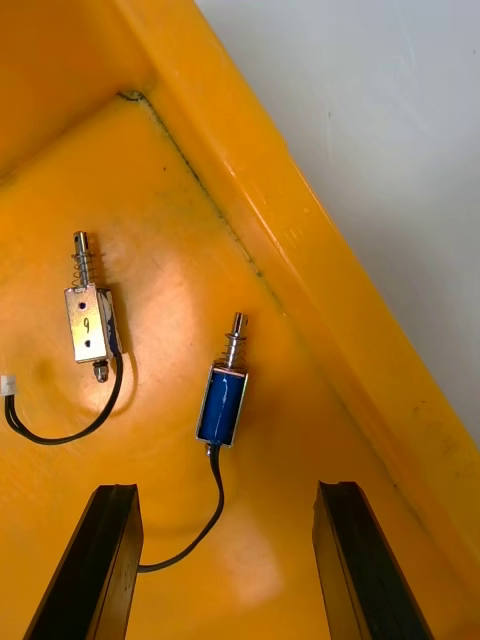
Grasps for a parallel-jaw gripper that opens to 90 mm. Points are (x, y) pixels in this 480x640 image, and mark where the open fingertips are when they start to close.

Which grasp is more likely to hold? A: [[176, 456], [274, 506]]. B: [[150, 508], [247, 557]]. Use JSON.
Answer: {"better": "B", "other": "slips"}

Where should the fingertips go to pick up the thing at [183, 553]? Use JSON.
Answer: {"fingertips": [[173, 517], [223, 552]]}

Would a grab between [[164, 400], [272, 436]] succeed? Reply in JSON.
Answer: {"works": true}

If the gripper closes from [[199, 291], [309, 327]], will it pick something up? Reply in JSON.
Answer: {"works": false, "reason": "blocked"}

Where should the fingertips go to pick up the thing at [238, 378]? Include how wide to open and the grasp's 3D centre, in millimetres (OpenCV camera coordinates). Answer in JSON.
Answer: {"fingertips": [[175, 403], [265, 423]], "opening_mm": 38, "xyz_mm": [-4, 43, 164]}

